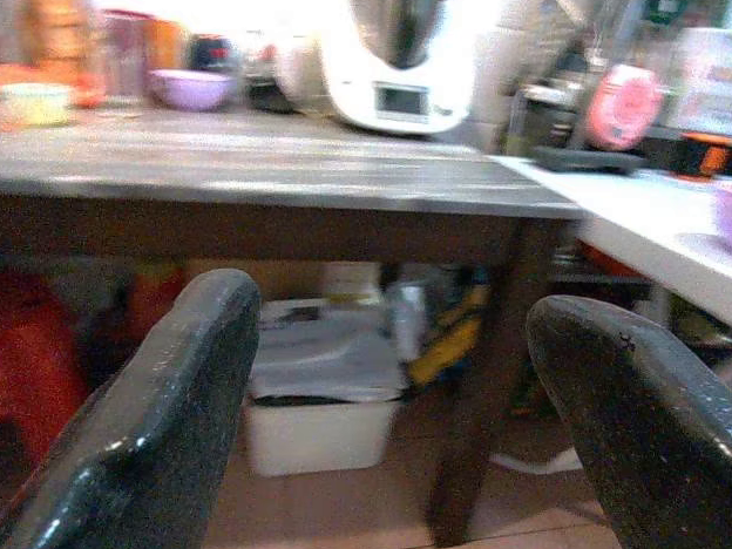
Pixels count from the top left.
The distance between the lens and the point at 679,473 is 61 mm.
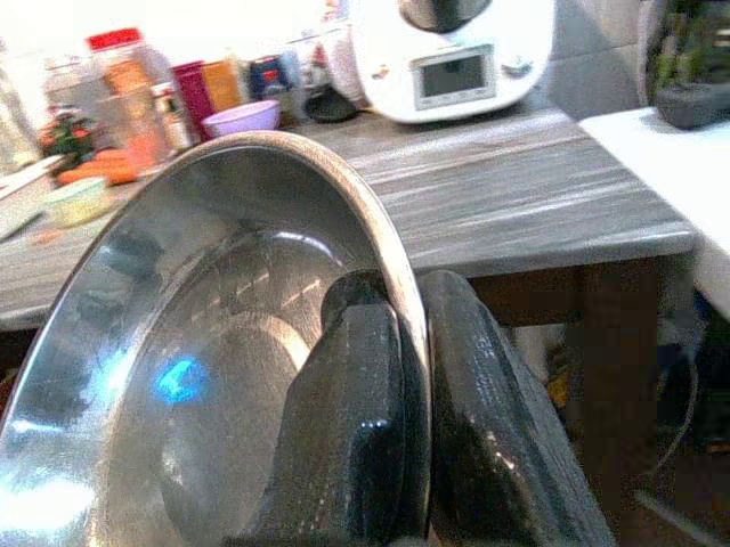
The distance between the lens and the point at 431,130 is 674 mm.
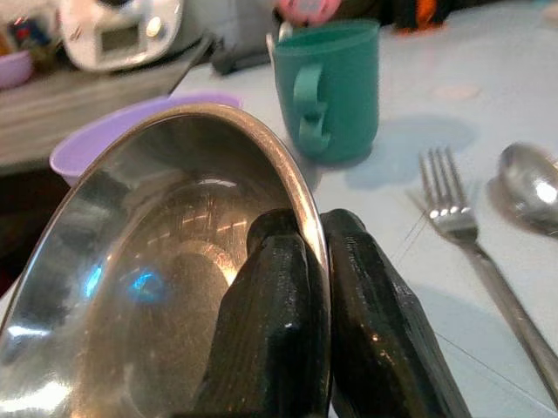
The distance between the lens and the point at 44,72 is 940 mm.
